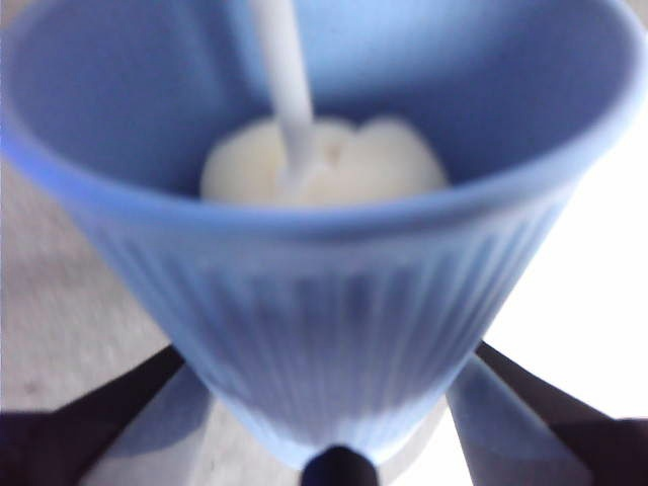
Input: How far does the camera sit from the spot at 558,312 (cm)? A rough figure will do.
Output: About 67 cm.
Input: Range to the cup located at 334,304 (cm)? A rough figure will do.
Output: About 6 cm.
Input: The spot at 558,312 is how far from the cup located at 334,304 (cm)? A rough figure will do.
Output: About 70 cm.
Input: From the spot at 305,453, how far is the spot at 131,302 (cm)? A rough figure will do.
Output: About 15 cm.
Input: Let me know the depth of the spot at 117,72. (in cm) A rough figure will do.
Output: About 8 cm.
Input: distance from the spot at 508,347 to the spot at 117,72 (cm)? A rough figure will do.
Output: About 75 cm.
Input: Nearer to camera: the spot at 117,466, or the spot at 131,302?
Output: The spot at 117,466.
